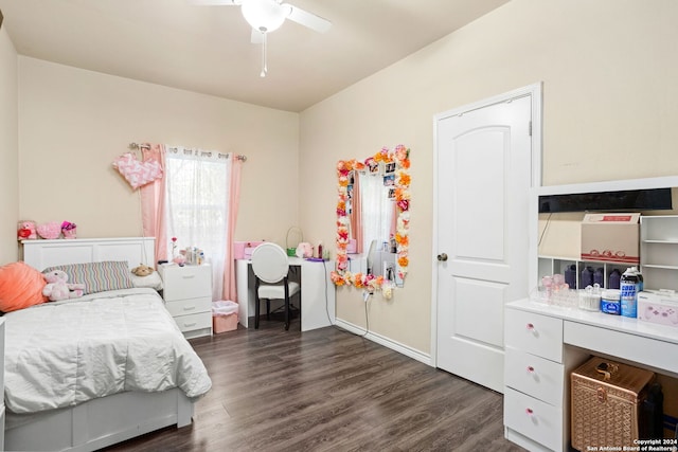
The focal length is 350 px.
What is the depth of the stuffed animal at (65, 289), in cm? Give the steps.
Opposite edges: (43, 288), (84, 288)
Actual size ≈ 35.4 cm
Apparent size = 84 − 43 = 41 px
Depth = focal length × actual size ÷ apparent size = 350 × 35.4 ÷ 41 = 302.2 cm
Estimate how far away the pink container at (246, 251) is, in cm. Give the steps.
Opposite edges: (233, 243), (263, 242)
Actual size ≈ 38.1 cm
Apparent size = √((263 − 233)² + (243 − 242)²) = 30 px
Depth = focal length × actual size ÷ apparent size = 350 × 38.1 ÷ 30 = 444.5 cm
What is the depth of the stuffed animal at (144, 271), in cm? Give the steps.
Opposite edges: (131, 270), (154, 270)
Actual size ≈ 24.3 cm
Apparent size = 154 − 131 = 23 px
Depth = focal length × actual size ÷ apparent size = 350 × 24.3 ÷ 23 = 369.8 cm
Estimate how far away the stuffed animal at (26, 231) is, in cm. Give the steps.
Opposite edges: (17, 231), (37, 232)
Actual size ≈ 18.8 cm
Apparent size = √((37 − 17)² + (232 − 231)²) = 20 px
Depth = focal length × actual size ÷ apparent size = 350 × 18.8 ÷ 20 = 329.0 cm
